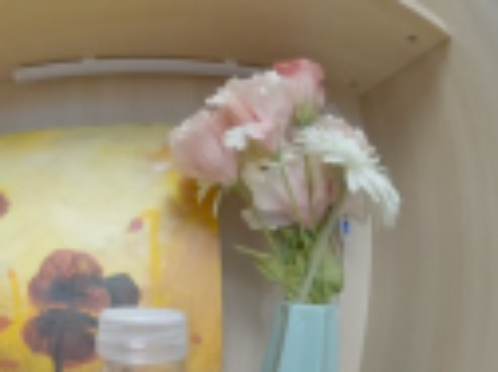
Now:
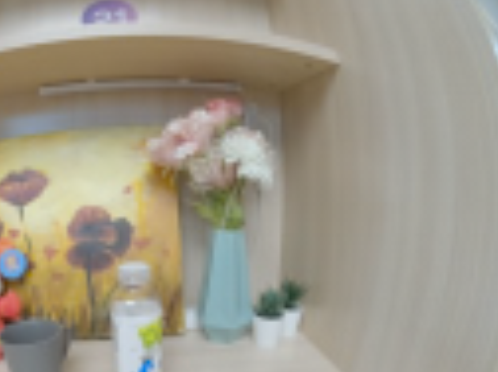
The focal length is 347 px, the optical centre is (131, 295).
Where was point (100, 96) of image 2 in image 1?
[104, 87]
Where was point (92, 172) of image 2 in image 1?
[79, 193]
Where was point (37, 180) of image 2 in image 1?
out of view
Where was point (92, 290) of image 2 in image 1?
out of view
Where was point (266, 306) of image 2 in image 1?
out of view
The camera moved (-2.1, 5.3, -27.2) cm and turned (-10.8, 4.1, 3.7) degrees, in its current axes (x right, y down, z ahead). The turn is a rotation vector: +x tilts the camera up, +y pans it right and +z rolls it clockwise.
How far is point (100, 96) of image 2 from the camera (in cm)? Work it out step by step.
In image 1: (104, 87)
Lens distortion: too large to triangulate
Depth ≈ 61.4 cm
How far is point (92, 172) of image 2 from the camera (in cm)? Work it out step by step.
In image 1: (79, 193)
Lens distortion: too large to triangulate
Depth ≈ 61.2 cm
